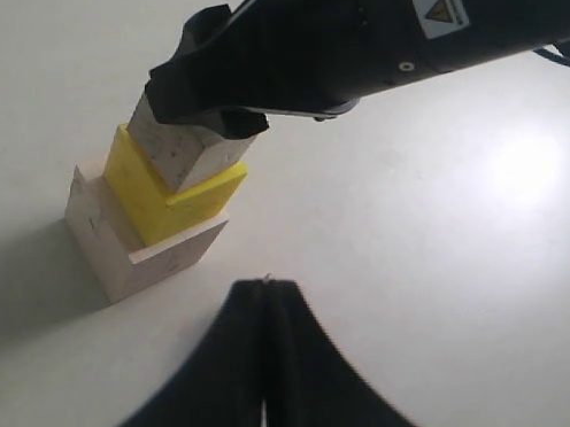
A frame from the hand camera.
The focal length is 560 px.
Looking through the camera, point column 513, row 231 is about 63.9 cm away.
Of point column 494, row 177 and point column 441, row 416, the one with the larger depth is point column 494, row 177.
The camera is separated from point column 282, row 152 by 55.8 cm.
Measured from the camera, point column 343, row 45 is 20.8 cm away.
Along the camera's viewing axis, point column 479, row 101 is 73.5 cm out.
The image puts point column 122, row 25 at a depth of 55.3 cm.
